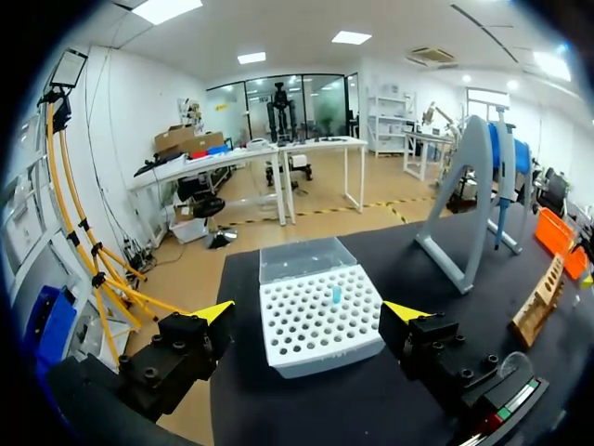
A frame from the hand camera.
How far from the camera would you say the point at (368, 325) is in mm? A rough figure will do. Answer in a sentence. I'd say 173 mm.
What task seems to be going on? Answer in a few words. Handling pipette tips
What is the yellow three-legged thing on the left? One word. Tripod
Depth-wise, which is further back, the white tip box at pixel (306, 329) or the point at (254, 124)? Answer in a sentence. The point at (254, 124) is the farther one.
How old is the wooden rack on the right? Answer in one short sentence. I can't tell its age from the photo.
